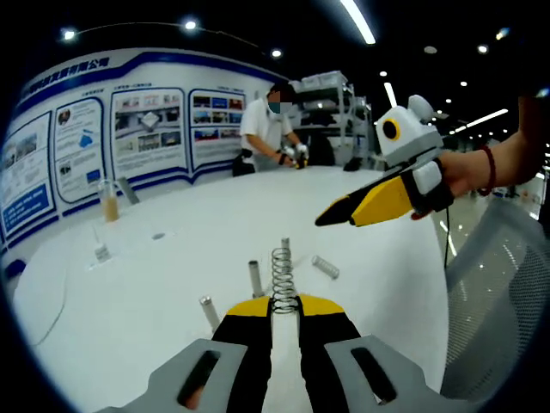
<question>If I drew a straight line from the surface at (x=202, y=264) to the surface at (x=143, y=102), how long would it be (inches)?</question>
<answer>Approximately 86.1 inches.</answer>
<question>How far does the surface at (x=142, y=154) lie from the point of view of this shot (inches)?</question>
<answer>Approximately 60.8 inches.</answer>
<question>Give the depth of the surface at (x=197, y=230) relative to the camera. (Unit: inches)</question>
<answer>Approximately 17.4 inches.</answer>
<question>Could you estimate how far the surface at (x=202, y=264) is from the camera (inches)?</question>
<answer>Approximately 11.8 inches.</answer>
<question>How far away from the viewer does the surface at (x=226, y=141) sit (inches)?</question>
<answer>Approximately 95.7 inches.</answer>
